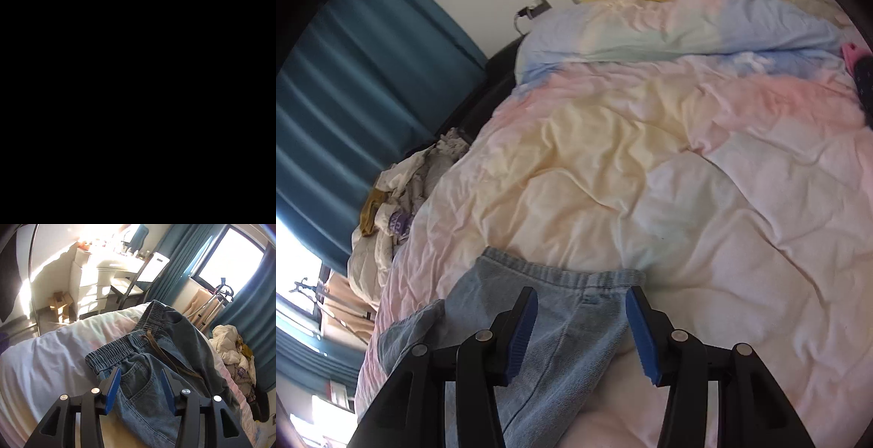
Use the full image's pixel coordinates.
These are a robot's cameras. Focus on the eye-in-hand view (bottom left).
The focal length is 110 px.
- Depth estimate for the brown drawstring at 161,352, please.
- Around 28.8 cm.
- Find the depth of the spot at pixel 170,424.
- Around 18.6 cm.
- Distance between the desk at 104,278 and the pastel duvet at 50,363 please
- Around 91.0 cm.
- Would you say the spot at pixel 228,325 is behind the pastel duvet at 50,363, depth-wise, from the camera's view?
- Yep.
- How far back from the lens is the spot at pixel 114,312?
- Around 41.1 cm.
